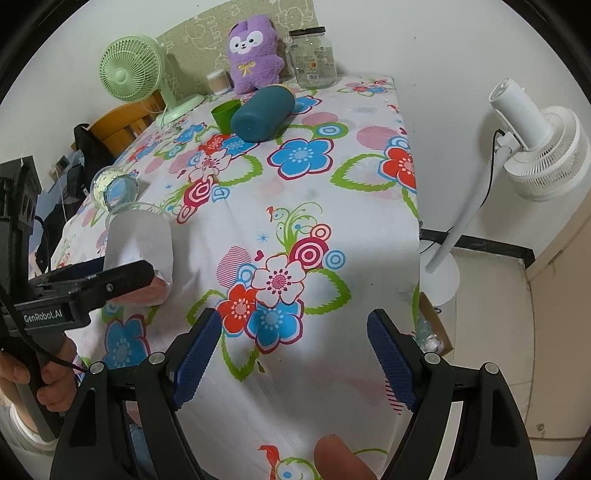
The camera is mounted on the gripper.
> Looking at this photo, is the point at (245, 118) farther from the camera than the point at (167, 114)? True or false?
false
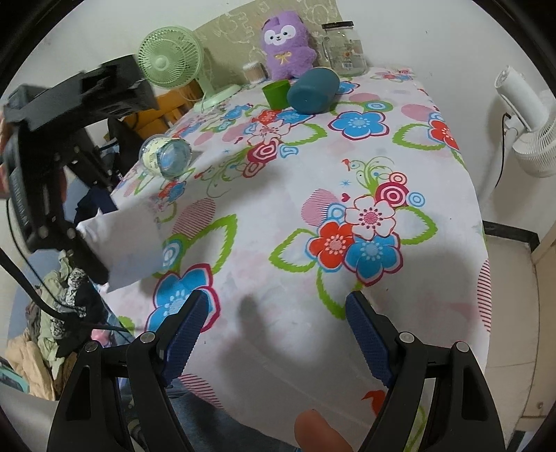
> Looking at this photo, is the point at (278, 364) farther from the camera than the point at (209, 168)? True or false?
false
